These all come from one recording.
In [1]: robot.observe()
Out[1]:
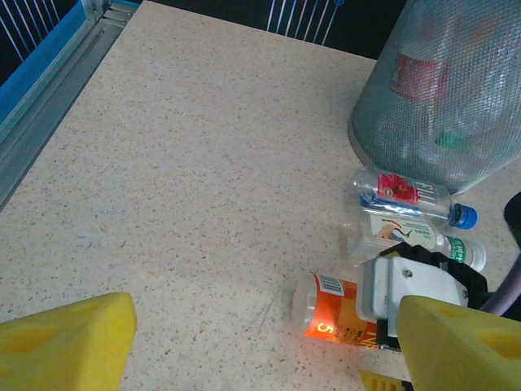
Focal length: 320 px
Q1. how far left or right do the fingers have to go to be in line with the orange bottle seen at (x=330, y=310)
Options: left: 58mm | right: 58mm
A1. right: 58mm

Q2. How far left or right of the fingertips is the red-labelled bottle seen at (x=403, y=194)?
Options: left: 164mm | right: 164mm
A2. right: 164mm

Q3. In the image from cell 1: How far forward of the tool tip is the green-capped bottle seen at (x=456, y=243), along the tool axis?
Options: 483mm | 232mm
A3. 232mm

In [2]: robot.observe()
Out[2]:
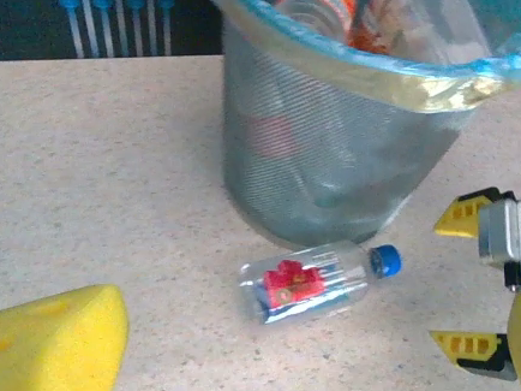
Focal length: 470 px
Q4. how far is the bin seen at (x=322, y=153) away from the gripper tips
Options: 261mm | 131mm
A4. 261mm

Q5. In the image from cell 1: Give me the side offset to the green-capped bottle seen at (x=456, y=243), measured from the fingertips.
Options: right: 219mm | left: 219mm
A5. right: 219mm

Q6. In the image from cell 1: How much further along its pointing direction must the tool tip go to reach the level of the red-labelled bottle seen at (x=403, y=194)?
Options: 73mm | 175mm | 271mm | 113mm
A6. 271mm

